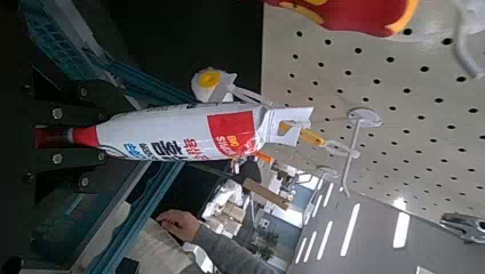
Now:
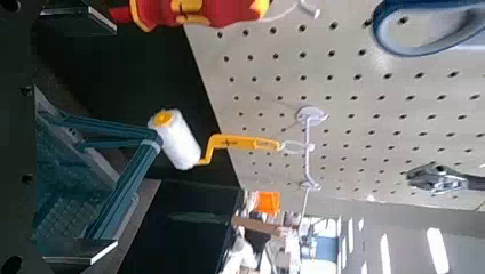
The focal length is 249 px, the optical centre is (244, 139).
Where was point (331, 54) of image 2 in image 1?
[423, 69]
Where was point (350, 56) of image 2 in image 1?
[444, 78]
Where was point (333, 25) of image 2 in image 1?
[446, 41]
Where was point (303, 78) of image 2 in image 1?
[377, 81]
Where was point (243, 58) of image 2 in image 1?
[318, 40]
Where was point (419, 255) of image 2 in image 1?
[383, 227]
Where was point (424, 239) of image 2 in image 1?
[395, 218]
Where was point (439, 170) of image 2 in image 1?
[481, 227]
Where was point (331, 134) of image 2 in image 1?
[374, 139]
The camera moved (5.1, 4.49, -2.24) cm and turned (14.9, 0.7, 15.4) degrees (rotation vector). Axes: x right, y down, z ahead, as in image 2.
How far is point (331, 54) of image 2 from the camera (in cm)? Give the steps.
Match in image 1: (423, 69)
Lens distortion: small
Corrected for the turn = (423, 69) rotated by (-14.9, -0.7, -15.4) degrees = (393, 94)
Shift in x = 393 − 331 = 62 px
Pixels from centre = 393 − 244 = 149 px
Depth = (focal length × move right − pixels from centre × move ahead) ÷ shift = (249 × 5.1 − 149 × (-2.24)) ÷ 62 = (1269.9 − (-333.76)) ÷ 62 = 1603.66 ÷ 62 = 25.9 cm
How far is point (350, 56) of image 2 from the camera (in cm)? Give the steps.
Match in image 1: (444, 78)
Lens distortion: small
Corrected for the turn = (444, 78) rotated by (-14.9, -0.7, -15.4) degrees = (415, 96)
Shift in x = 415 − 350 = 65 px
Pixels from centre = 415 − 244 = 171 px
Depth = (focal length × move right − pixels from centre × move ahead) ÷ shift = (249 × 5.1 − 171 × (-2.24)) ÷ 65 = (1269.9 − (-383.04)) ÷ 65 = 1652.94 ÷ 65 = 25.4 cm
